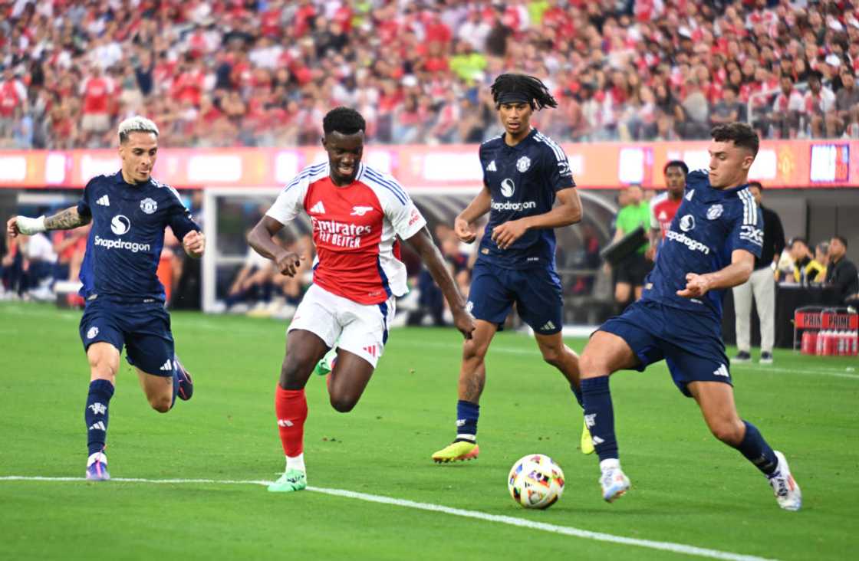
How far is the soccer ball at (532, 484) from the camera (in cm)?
1549.2
